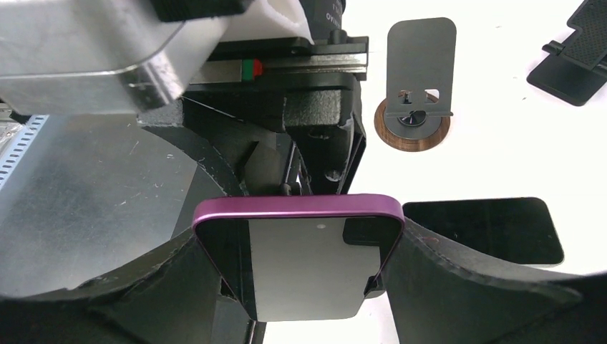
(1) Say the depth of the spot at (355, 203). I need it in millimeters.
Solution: It's 106 mm away.
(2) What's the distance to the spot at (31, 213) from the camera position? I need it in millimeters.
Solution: About 457 mm.
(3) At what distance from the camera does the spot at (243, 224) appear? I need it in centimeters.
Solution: Approximately 10.8 cm.
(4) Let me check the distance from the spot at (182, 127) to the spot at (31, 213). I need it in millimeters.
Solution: About 504 mm, straight-line.
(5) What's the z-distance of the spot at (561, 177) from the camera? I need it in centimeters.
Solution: Close to 33.4 cm.
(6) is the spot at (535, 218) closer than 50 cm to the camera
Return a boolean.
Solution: True
